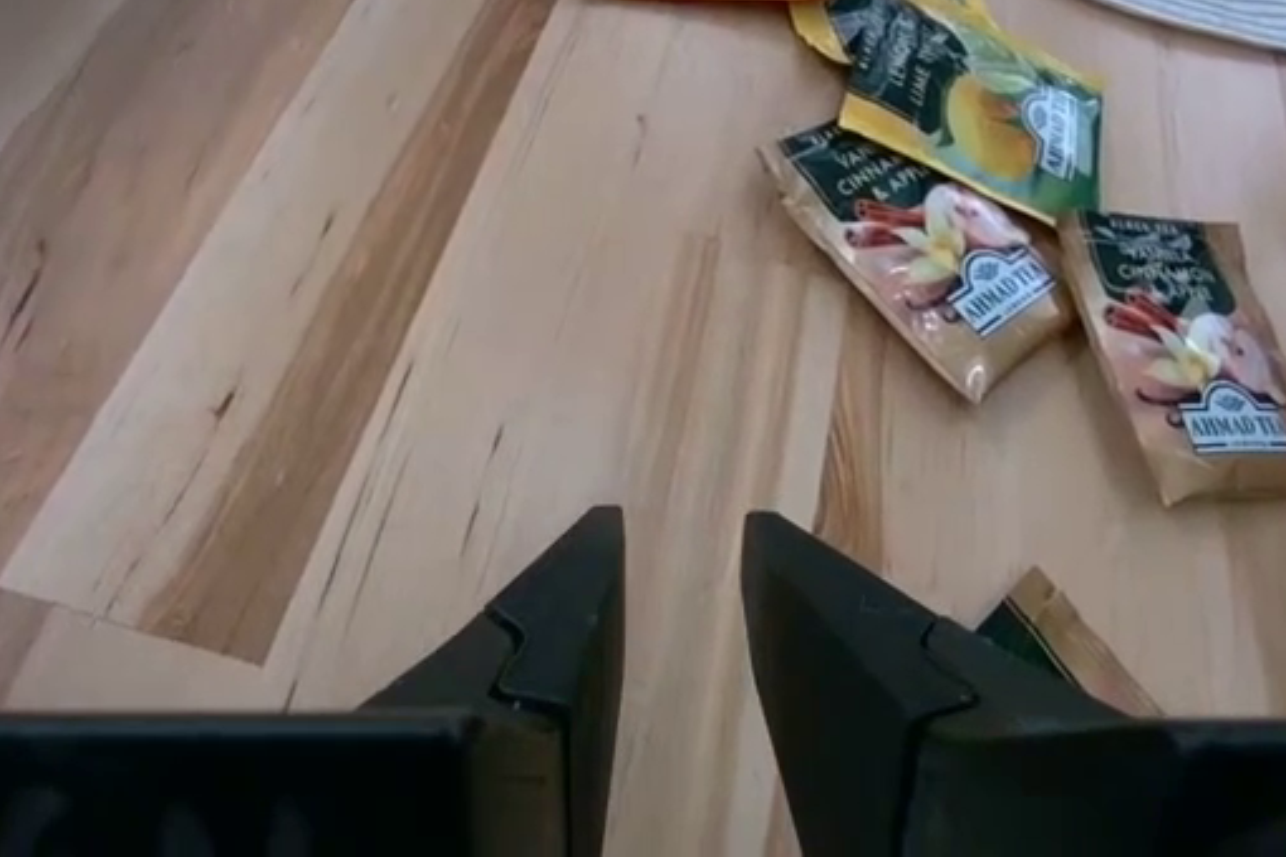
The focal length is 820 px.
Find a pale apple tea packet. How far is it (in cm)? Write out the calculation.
Position in the image: (967, 99)
Edge pixels: (852, 43), (1099, 159)
Size in the image = sqrt((1099 - 852)^2 + (159 - 43)^2) = 273 px
True size ≈ 7.3 cm
Depth = focal length * true size / size in the image = 820 * 7.3 / 273 = 21.9 cm
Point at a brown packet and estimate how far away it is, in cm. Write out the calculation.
Position in the image: (1209, 391)
Edge pixels: (1131, 215), (1259, 497)
Size in the image = sqrt((1259 - 1131)^2 + (497 - 215)^2) = 310 px
True size ≈ 7.5 cm
Depth = focal length * true size / size in the image = 820 * 7.5 / 310 = 19.8 cm
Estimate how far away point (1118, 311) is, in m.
0.192
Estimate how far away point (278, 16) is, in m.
0.188
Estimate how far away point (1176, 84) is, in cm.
24.6
